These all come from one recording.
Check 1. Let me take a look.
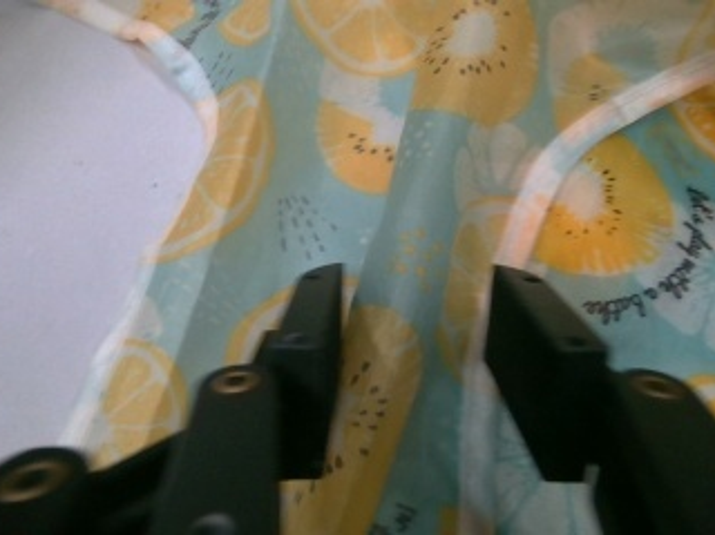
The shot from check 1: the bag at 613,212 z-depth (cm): 11.9
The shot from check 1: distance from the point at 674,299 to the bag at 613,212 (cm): 2.5
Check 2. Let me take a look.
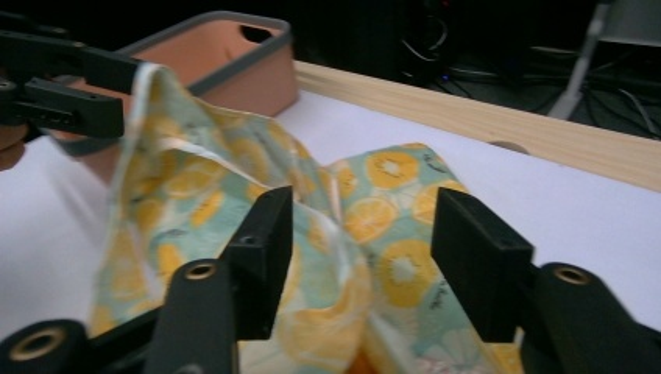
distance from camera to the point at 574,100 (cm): 143.9
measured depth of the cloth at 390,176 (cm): 29.7
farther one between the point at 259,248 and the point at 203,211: point at 203,211
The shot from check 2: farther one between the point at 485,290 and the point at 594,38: point at 594,38
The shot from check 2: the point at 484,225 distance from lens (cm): 7.8
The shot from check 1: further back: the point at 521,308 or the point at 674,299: point at 674,299
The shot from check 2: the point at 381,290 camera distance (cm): 23.1
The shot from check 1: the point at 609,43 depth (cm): 12.1
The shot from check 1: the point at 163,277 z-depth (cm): 11.3
